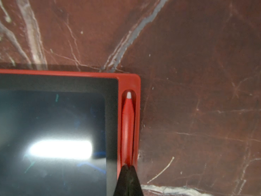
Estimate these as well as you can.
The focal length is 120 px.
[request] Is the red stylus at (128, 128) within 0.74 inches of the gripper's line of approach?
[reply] no
